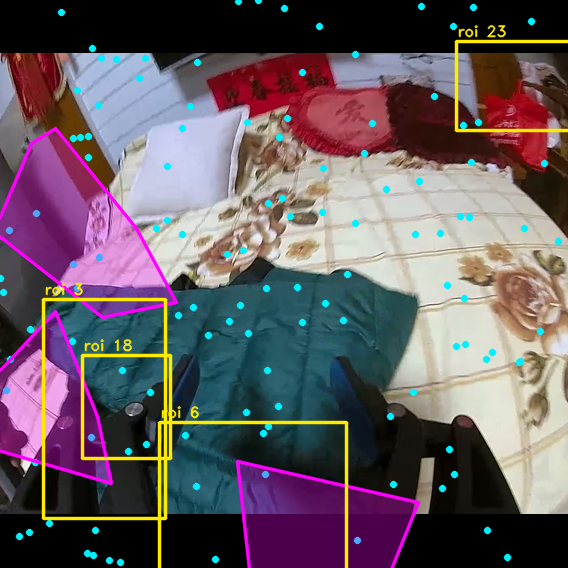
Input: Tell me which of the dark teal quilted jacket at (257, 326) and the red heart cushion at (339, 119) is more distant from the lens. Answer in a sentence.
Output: The farther one is the red heart cushion.
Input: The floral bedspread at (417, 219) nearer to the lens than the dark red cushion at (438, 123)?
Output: Yes.
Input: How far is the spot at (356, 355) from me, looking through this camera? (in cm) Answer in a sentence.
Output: Its depth is about 19.1 centimetres.
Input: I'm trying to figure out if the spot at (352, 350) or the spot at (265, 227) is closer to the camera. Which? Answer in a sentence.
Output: The spot at (352, 350) is in front.
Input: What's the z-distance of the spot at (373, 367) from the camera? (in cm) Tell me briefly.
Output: Maybe 18.6 centimetres.
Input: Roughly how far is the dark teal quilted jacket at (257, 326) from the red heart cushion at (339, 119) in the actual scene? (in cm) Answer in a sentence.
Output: It's about 84.0 centimetres.
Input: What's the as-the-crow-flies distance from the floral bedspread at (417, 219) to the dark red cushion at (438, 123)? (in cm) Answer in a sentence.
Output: I get 64.8 centimetres.
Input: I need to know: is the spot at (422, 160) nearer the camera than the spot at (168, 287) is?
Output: No.
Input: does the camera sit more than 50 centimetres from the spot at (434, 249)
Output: No.
